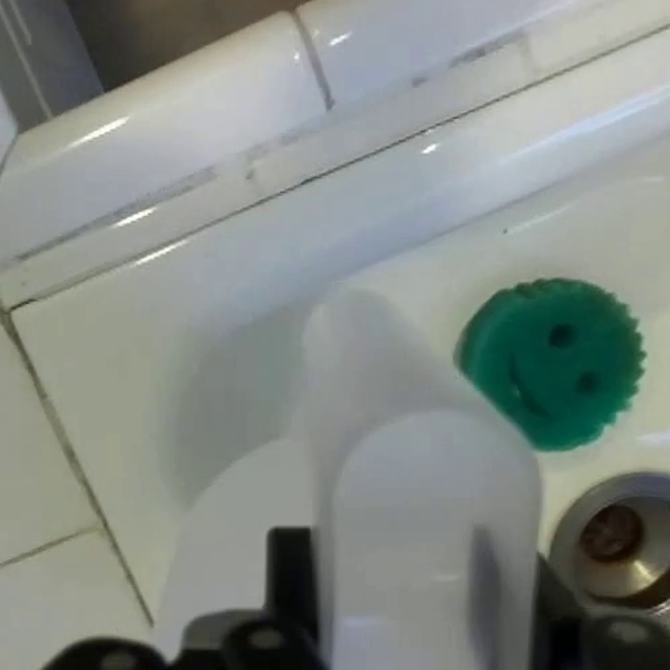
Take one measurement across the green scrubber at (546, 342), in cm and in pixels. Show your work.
Physical size ~ 10.1 cm
Edges: (498, 294), (618, 414)
Size in the image = sqrt((618 - 498)**2 + (414 - 294)**2) = 170 px
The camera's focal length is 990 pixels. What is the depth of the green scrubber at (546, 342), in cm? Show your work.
Distance = focal length * physical size / size in the image = 990 * 10.1 / 170 = 58.8 cm
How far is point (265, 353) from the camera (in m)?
0.408
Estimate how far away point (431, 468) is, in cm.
13.7
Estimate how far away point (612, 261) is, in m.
0.584
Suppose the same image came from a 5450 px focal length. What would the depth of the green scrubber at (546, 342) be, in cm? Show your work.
Distance = focal length * physical size / size in the image = 5450 * 10.1 / 170 = 323.8 cm
